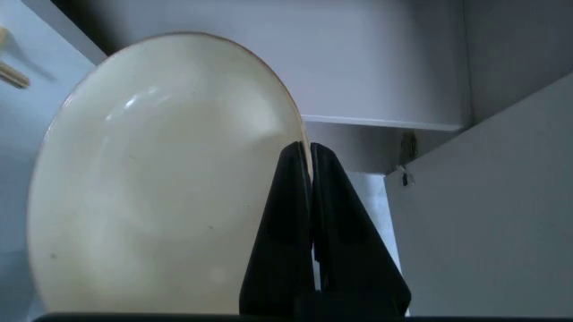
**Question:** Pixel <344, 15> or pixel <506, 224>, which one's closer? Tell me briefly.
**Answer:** Pixel <506, 224>, I think.

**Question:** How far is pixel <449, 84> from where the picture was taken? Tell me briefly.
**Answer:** Close to 40.3 cm.

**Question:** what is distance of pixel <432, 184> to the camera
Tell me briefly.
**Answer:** 47.8 cm from the camera.

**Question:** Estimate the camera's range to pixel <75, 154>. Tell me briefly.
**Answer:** 23.7 cm from the camera.

